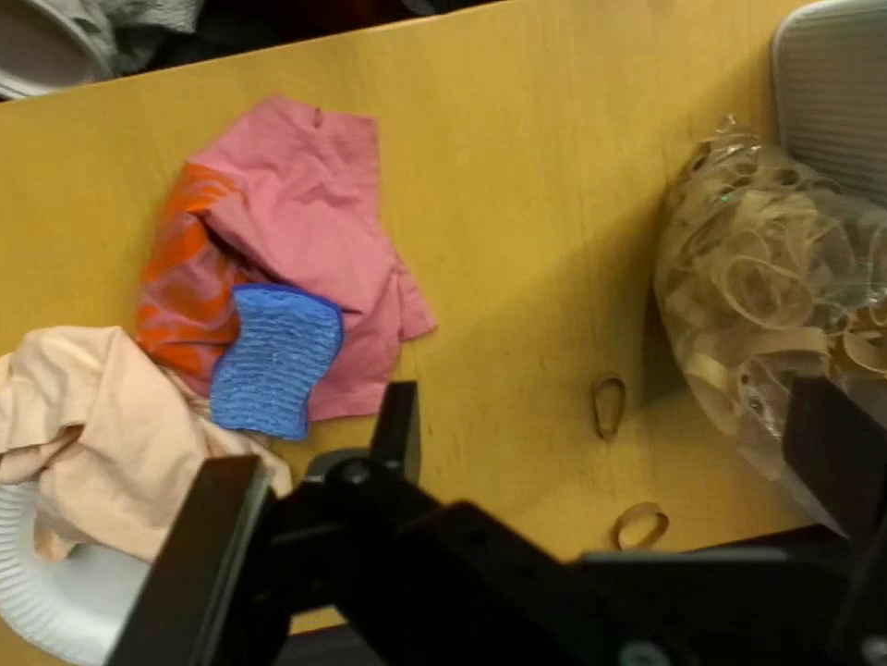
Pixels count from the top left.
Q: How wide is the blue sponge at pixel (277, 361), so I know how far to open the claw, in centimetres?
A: 6.2
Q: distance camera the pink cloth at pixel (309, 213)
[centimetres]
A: 44.4
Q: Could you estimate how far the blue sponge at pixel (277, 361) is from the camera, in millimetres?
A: 423
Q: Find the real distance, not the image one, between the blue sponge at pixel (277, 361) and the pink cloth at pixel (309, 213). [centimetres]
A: 9.9
